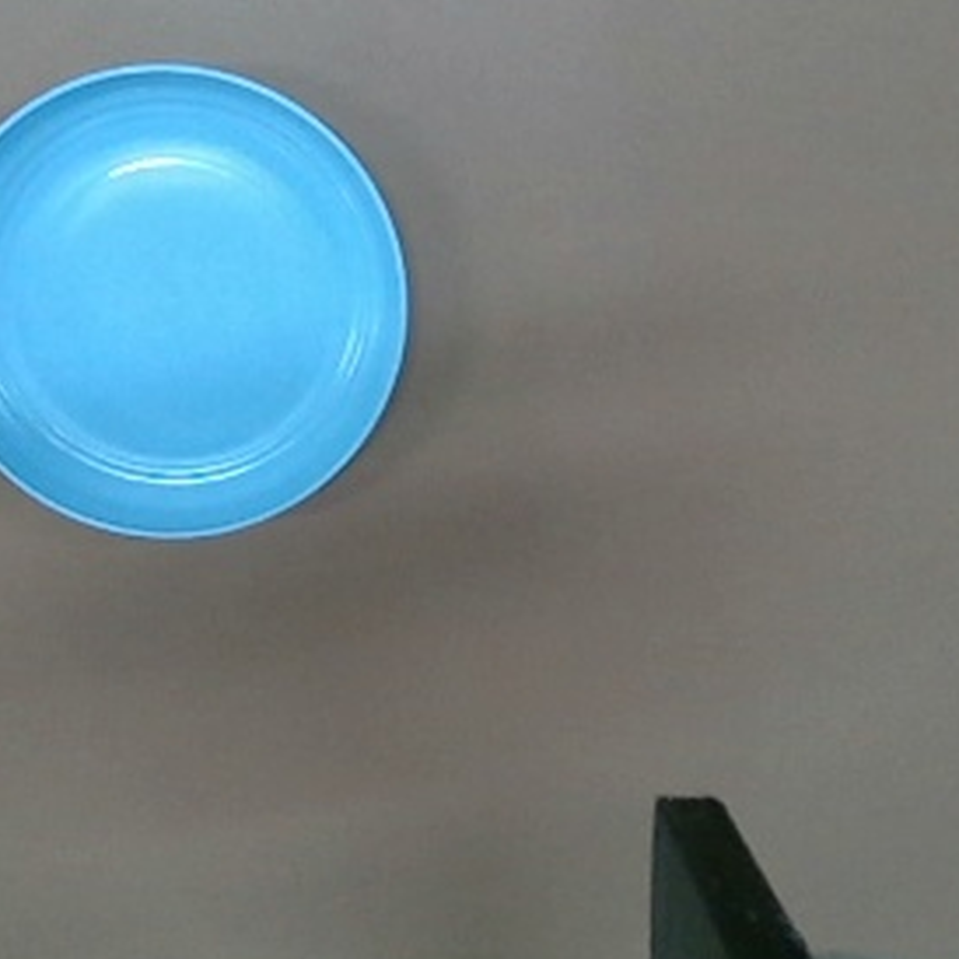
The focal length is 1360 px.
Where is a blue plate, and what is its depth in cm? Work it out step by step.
Pixel: (166, 253)
Edge pixels: (166, 68), (166, 537)
Size in the image = 537 - 68 = 469 px
Physical size: about 19.7 cm
Depth = focal length * physical size / size in the image = 1360 * 19.7 / 469 = 57.1 cm
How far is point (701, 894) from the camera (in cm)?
12.8
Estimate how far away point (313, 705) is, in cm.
61.6
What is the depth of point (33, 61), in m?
0.565
